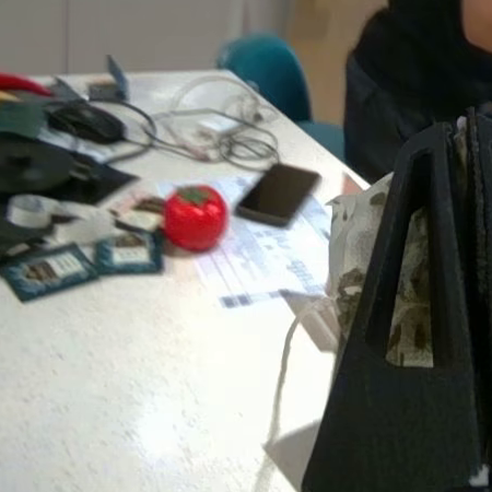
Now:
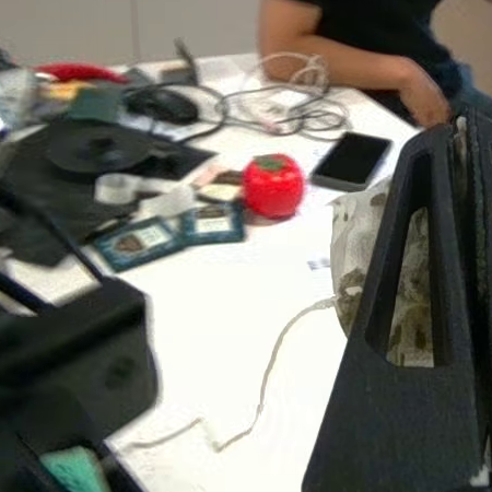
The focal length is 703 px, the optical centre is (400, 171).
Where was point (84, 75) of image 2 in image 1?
[6, 86]
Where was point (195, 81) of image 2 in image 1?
[123, 98]
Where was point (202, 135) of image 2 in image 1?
[127, 157]
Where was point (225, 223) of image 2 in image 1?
[143, 254]
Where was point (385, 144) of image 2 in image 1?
[314, 177]
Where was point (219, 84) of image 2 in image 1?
[147, 104]
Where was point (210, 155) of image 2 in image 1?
[133, 179]
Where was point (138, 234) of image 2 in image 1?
[50, 261]
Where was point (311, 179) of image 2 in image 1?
[234, 211]
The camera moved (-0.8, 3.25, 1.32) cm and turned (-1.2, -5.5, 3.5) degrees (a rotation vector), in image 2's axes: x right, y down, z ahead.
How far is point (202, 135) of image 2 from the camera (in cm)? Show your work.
Same point in image 1: (127, 157)
Lens distortion: small
Without the rotation = (127, 157) rotated by (1.2, 5.5, -3.5) degrees = (201, 157)
Parallax in y = 157 - 135 = 22 px
Pixels from centre = 157 - 171 = -14 px
Depth = (focal length * move down - pixels from centre * move ahead) / parallax = (703 * 3.25 - (-14) * 1.32) / 22 = (2284.75 - (-18.48)) / 22 = 2303.23 / 22 = 104.7 cm
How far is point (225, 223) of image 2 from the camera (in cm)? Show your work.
Same point in image 1: (143, 254)
Lens distortion: small
Without the rotation = (143, 254) rotated by (1.2, 5.5, -3.5) degrees = (222, 250)
Parallax in y = 250 - 223 = 27 px
Pixels from centre = 250 - 171 = 79 px
Depth = (focal length * move down - pixels from centre * move ahead) / parallax = (703 * 3.25 - 79 * 1.32) / 27 = (2284.75 - 104.28) / 27 = 2180.47 / 27 = 80.8 cm
